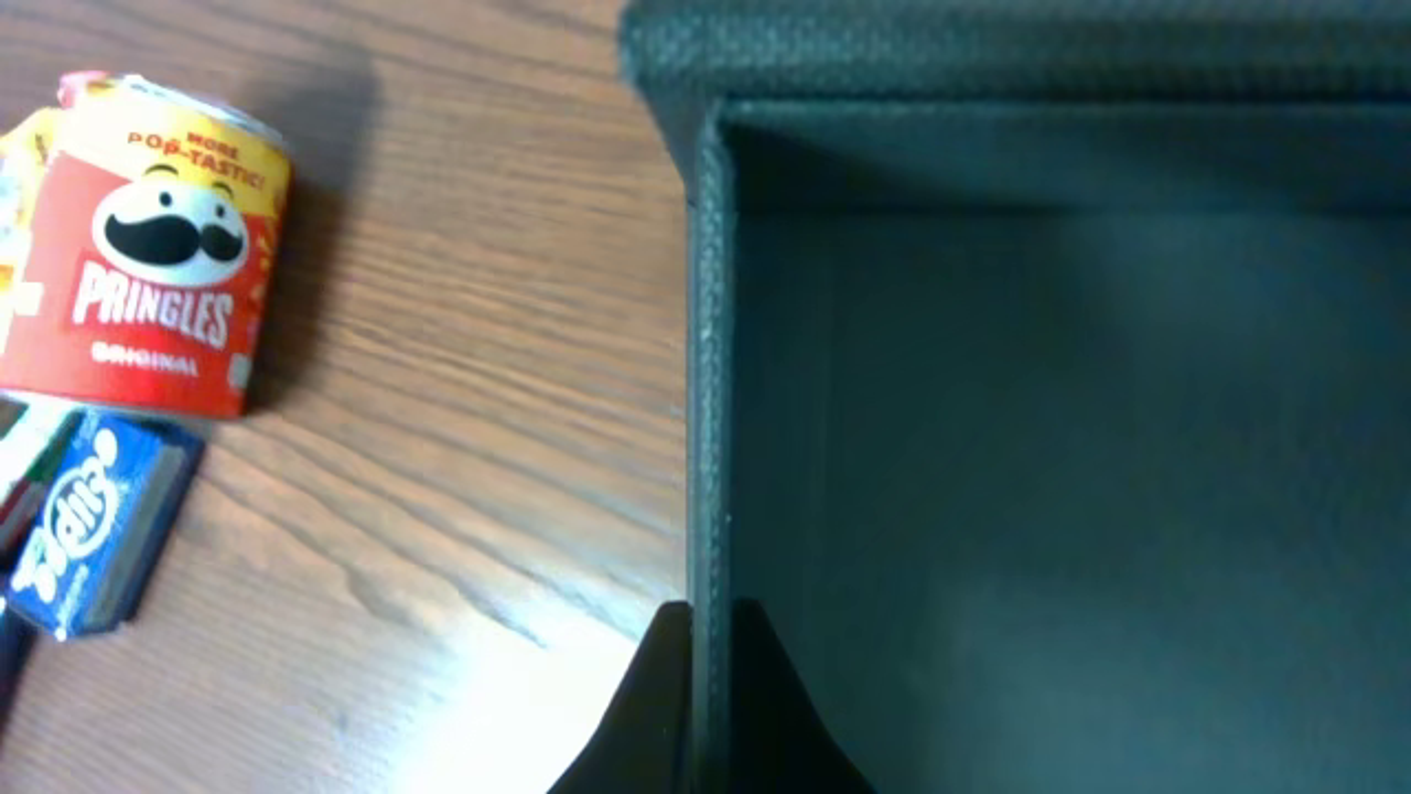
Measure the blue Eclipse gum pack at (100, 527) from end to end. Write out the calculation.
Actual size ~ 7.7 cm
Opposite edges: (55, 634), (145, 424)
Apparent size = sqrt((145 - 55)**2 + (634 - 424)**2) = 228 px
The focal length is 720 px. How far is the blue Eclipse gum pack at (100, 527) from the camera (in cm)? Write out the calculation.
Depth = focal length * actual size / apparent size = 720 * 7.7 / 228 = 24.3 cm
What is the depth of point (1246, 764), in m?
0.164
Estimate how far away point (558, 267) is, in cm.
24.1
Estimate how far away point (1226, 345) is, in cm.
16.5
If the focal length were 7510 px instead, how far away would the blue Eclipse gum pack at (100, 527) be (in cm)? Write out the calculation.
Depth = focal length * actual size / apparent size = 7510 * 7.7 / 228 = 253.6 cm
